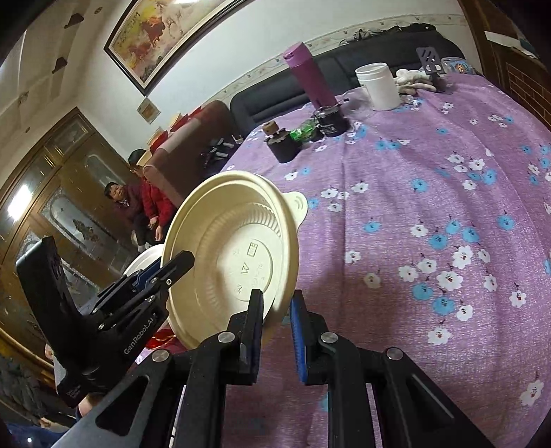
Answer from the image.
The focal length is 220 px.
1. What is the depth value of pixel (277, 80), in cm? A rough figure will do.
about 134 cm
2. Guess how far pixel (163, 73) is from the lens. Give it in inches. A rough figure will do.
about 63 in
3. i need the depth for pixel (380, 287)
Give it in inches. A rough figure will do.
about 8 in
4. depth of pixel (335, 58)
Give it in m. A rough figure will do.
about 1.09 m
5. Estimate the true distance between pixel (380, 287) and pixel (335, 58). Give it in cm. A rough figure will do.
about 150 cm
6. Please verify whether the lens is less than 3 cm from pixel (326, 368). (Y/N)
N
